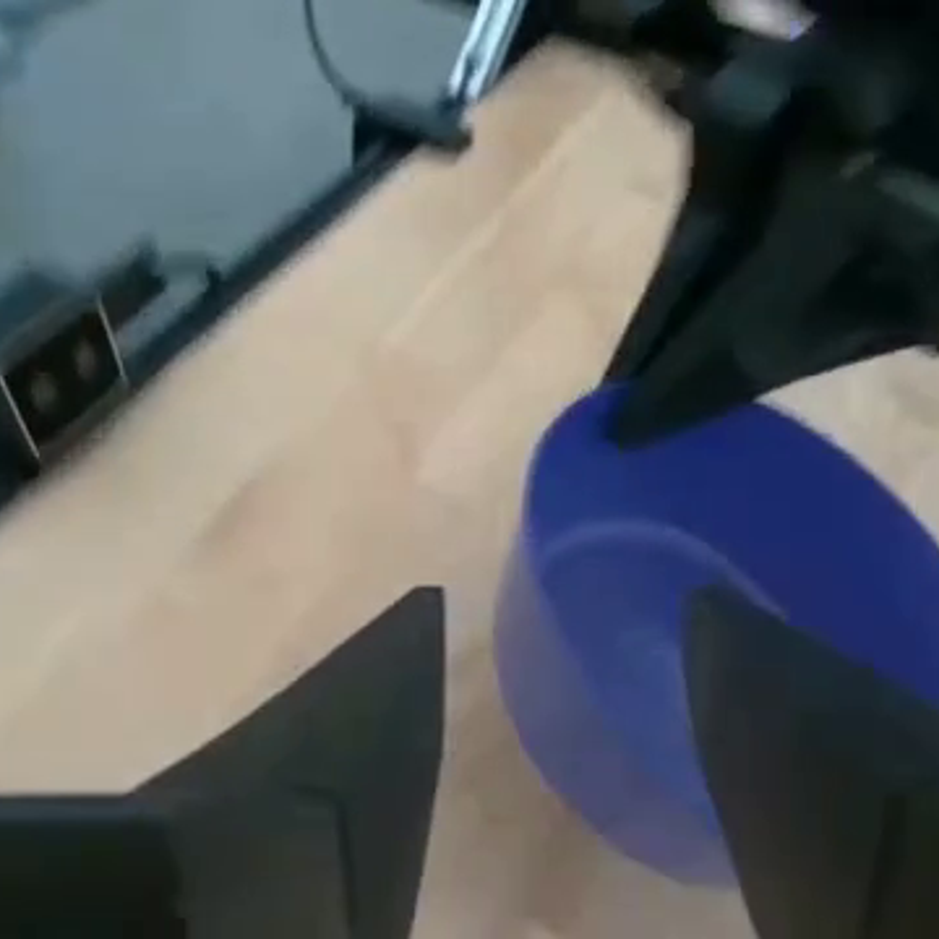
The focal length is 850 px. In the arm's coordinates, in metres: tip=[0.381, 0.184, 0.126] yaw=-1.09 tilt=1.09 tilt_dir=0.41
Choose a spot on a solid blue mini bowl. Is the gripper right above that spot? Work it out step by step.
Solid blue mini bowl: pixel (739, 504)
Where the gripper would land: (460, 917)
Error right in the picture ≈ 0.063 m
Error up in the picture ≈ 0.082 m
Picture right, in the arm's axes = (cos(yaw), sin(yaw)) = (cos(-1.09), sin(-1.09)) = (0.462, -0.887)
Picture up, in the arm's axes = (-sin(yaw), cos(yaw)) = (0.887, 0.462)
Move = error right · picture right + error up · picture up = 0.063 · (0.462, -0.887) + 0.082 · (0.887, 0.462) = (0.102, -0.018) m
New position = tip + move = (0.381, 0.184) + (0.102, -0.018) = (0.483, 0.166) m
Length of the move = √(0.102² + (-0.018)²) = 0.104 m
Lined up (within 0.02 m)? 0.104 ≥ 0.02, so no
